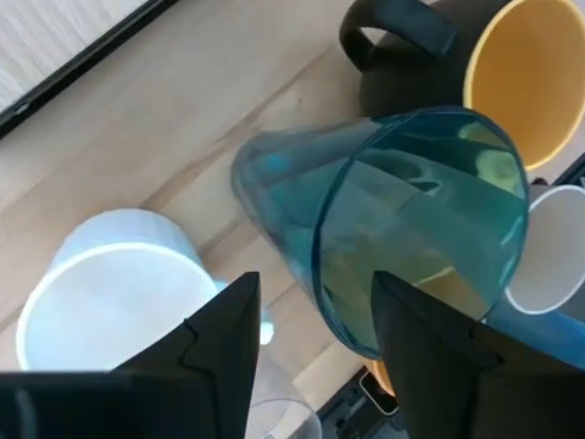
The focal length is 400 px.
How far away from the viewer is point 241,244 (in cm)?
27.8

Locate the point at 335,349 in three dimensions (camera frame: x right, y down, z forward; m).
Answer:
(0.036, 0.110, 0.332)

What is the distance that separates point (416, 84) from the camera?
0.702 ft

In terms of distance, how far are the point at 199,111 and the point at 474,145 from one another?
165mm

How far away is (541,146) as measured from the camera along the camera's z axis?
0.219m

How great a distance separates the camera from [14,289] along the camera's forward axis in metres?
0.228

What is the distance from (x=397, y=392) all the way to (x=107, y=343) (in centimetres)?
13.0

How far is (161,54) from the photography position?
0.753 ft

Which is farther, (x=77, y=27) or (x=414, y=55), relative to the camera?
(x=414, y=55)

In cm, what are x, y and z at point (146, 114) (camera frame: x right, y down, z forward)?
(-8.7, -6.3, 23.4)

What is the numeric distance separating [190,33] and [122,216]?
0.115 metres

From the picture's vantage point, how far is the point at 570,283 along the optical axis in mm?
257

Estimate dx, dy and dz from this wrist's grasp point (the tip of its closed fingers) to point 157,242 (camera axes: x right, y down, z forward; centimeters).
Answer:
(-6.6, -1.0, 6.2)

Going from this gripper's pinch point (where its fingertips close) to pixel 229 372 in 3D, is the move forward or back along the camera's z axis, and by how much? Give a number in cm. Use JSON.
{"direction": "back", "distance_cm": 4.1}

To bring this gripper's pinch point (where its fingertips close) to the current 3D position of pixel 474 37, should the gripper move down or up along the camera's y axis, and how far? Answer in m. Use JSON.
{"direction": "up", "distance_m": 0.105}

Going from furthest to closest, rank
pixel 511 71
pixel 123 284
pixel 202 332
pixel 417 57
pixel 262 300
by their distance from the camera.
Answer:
pixel 262 300, pixel 511 71, pixel 417 57, pixel 123 284, pixel 202 332

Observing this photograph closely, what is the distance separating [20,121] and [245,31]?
13.7 cm

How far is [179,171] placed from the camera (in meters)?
0.249

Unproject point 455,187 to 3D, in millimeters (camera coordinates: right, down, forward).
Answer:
(65, -13, 160)

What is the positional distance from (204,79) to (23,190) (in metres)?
0.123

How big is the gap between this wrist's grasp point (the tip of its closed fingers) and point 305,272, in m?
0.017

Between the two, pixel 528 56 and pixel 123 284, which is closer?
pixel 123 284

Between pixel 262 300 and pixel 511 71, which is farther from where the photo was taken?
pixel 262 300

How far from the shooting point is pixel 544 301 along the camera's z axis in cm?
25.3

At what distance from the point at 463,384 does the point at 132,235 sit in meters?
0.146

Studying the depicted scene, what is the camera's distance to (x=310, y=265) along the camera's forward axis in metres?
0.123

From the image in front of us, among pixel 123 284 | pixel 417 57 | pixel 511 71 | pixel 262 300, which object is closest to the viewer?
pixel 123 284
